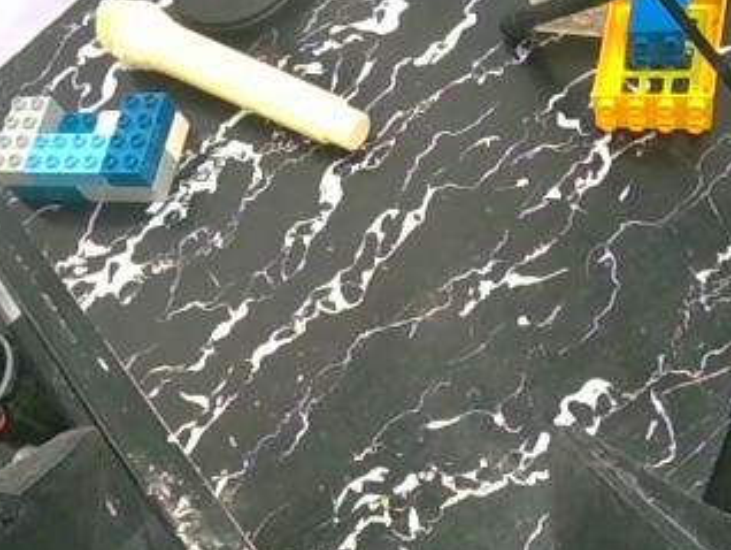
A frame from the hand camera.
Question: Depth reading at point <168, 37>?
Answer: roughly 64.4 cm

Question: Depth reading at point <580, 364>?
Answer: roughly 48.6 cm

Question: Depth reading at point <65, 509>?
Answer: roughly 12.6 cm

Question: Depth reading at point <332, 509>?
Answer: roughly 48.8 cm

Question: Depth reading at point <231, 182>?
Answer: roughly 61.3 cm

